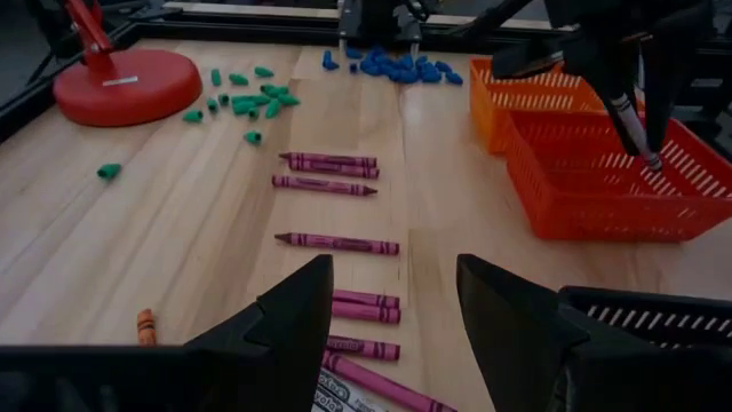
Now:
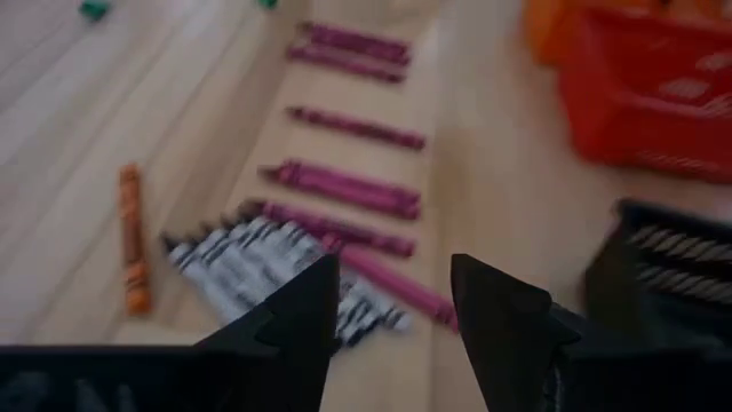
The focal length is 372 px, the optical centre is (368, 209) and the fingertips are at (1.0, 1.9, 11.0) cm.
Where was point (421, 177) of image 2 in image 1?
[399, 282]
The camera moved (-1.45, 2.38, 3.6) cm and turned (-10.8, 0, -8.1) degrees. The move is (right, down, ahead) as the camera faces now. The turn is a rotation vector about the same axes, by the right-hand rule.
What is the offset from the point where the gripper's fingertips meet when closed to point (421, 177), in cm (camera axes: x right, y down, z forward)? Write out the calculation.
Match in image 1: (399, 282)
Lens distortion: small
With the camera's turn undone = (399, 282) rotated by (10.8, 0, 8.1) degrees = (393, 215)
Disparity in y = 215 − 177 = 38 px
Pixels from centre = 215 − 209 = 6 px
Depth = (focal length × move down − pixels from centre × move ahead) / disparity = (372 × 2.38 − 6 × 3.6) / 38 = (885.36 − 21.6) / 38 = 863.76 / 38 = 22.7 cm
Right of the camera = (x − centre x) × depth / focal length = (421 − 368) × 22.7 / 372 = 3.2 cm
Down from the camera = (y − centre y) × depth / focal length = (177 − 209) × 22.7 / 372 = -2.0 cm
Offset = (right, down, depth) − fingertips = (3.2, -2.0, 22.7) − (1.0, 1.9, 11.0) = (2.2, -3.9, 11.7) cm
Would closing now pinch that exact spot? no
